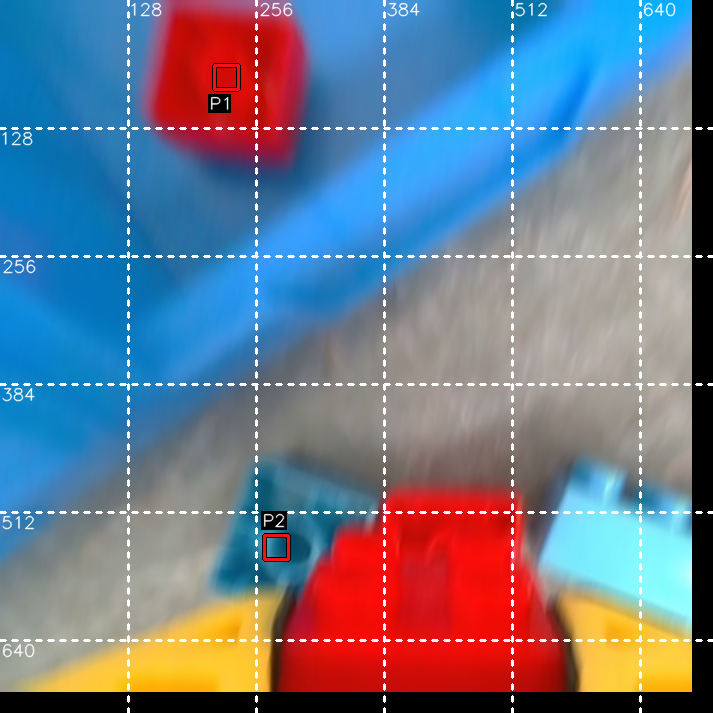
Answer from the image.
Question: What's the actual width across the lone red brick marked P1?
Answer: 37 mm

